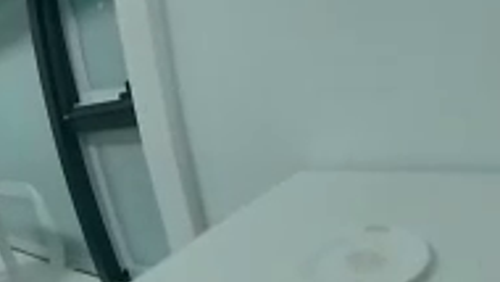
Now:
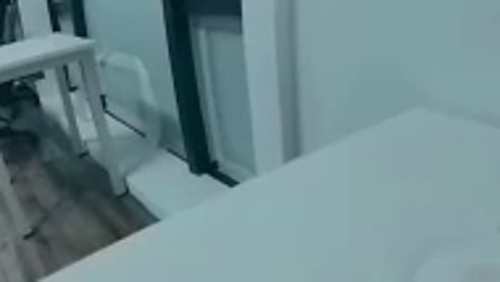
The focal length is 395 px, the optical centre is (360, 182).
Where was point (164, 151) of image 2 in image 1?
[72, 271]
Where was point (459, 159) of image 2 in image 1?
[334, 198]
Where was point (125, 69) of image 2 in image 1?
[17, 198]
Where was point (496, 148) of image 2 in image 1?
[360, 184]
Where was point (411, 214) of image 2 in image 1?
[305, 237]
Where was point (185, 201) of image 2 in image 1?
out of view
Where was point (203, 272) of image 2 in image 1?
out of view
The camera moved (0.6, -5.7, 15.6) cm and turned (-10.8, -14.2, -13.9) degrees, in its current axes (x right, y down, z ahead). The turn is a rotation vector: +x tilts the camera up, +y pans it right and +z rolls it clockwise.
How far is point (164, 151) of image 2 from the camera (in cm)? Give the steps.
Same point in image 1: (72, 271)
Lens distortion: too large to triangulate
Depth by eye ≈ 214.1 cm
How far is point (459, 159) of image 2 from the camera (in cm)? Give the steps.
Same point in image 1: (334, 198)
Lens distortion: small
Without the rotation = (334, 198) rotated by (10.8, 14.2, 13.9) degrees = (438, 128)
Shift in y = 128 - 159 = -31 px
Pixels from centre = 128 - 182 = -54 px
Depth = (focal length · move down - pixels from centre · move ahead) / shift = (395 · (-5.7) - (-54) · 15.6) / (-31) = (-2251.5 - (-842.4)) / (-31) = -1409.1 / (-31) = 45.5 cm
